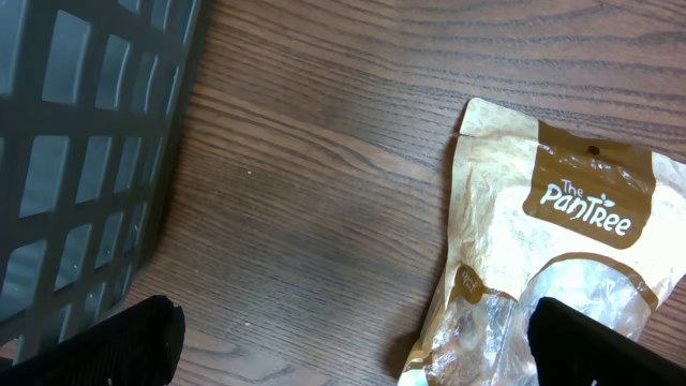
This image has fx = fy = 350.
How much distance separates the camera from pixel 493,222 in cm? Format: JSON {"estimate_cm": 19.1}
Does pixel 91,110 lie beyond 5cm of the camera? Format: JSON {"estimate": true}
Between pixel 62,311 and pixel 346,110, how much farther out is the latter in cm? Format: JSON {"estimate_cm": 8.0}
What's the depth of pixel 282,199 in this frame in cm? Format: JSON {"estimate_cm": 22.9}
